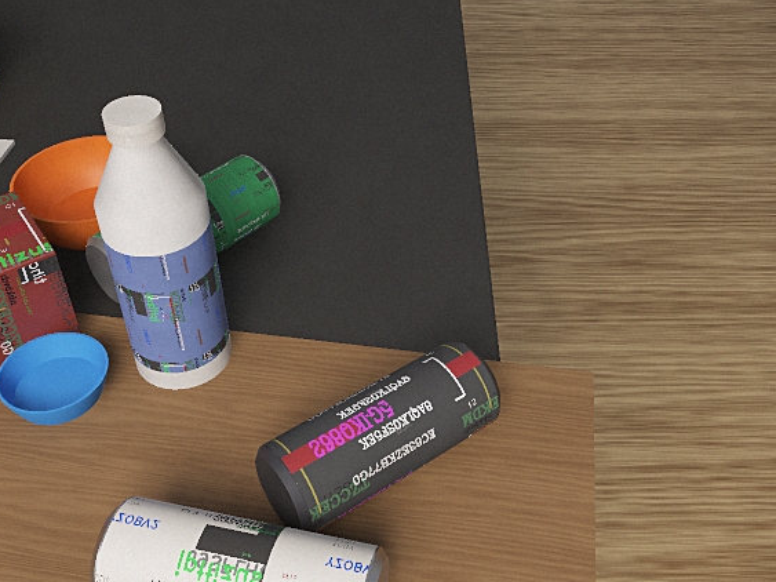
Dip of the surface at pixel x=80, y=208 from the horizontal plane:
0°
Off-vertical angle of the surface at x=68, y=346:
20°
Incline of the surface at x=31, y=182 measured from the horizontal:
77°
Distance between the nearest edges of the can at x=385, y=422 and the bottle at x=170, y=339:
9 cm
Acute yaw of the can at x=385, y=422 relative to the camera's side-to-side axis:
36°
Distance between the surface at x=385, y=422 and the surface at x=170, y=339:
14 cm
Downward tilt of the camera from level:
43°
